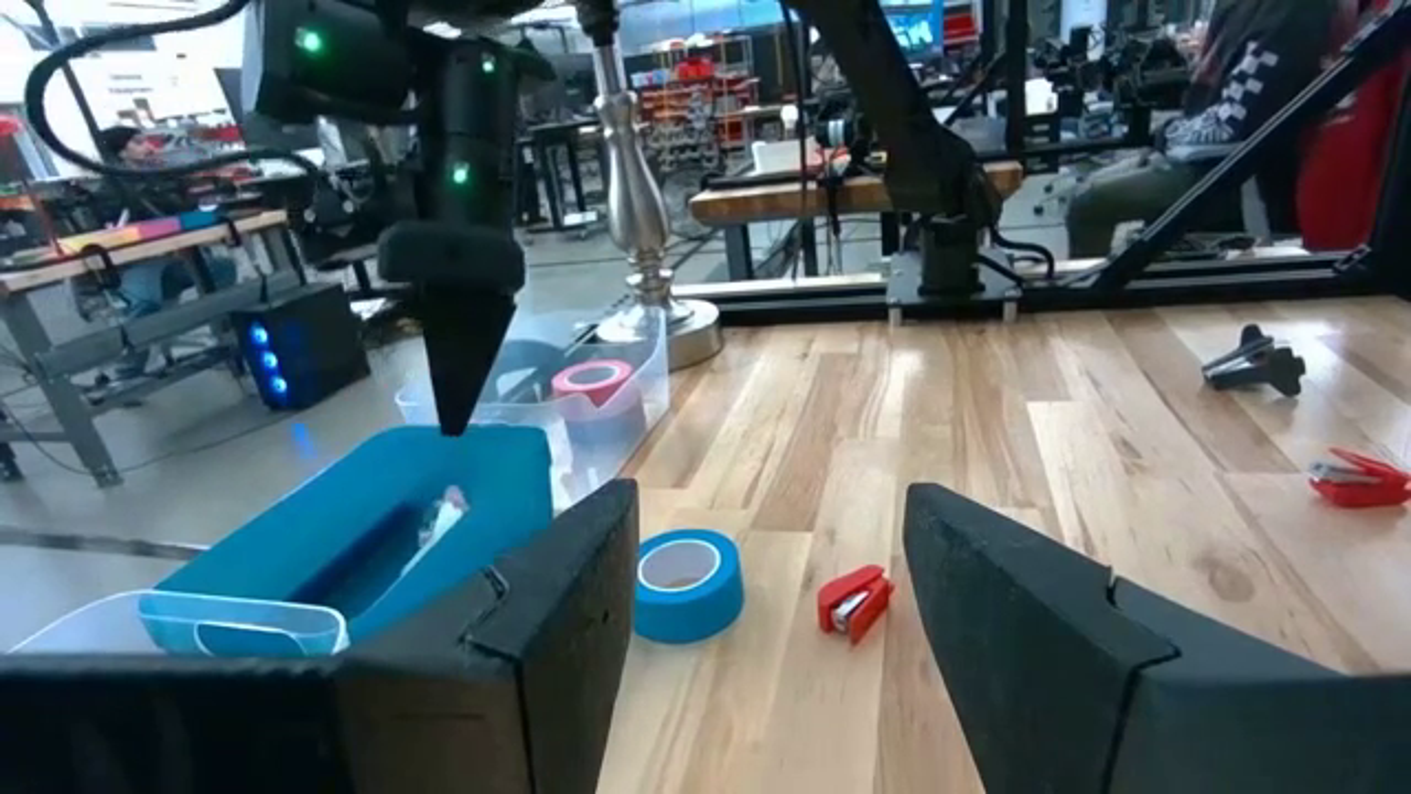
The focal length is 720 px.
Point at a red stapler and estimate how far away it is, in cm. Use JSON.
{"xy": [854, 596], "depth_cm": 35.0}
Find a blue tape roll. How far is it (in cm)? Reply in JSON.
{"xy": [688, 559], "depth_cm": 38.0}
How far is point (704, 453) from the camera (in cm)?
54.1
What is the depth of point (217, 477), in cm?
284.4
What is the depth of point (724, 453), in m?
0.536
